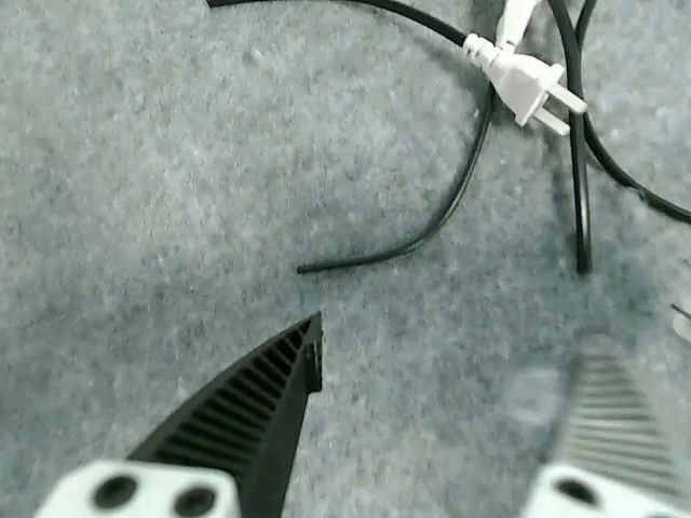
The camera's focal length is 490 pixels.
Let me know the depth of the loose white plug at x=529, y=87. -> ~0.182m
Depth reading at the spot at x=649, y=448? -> ~0.082m
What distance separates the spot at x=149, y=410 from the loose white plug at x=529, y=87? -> ~0.202m
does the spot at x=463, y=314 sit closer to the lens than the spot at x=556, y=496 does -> No
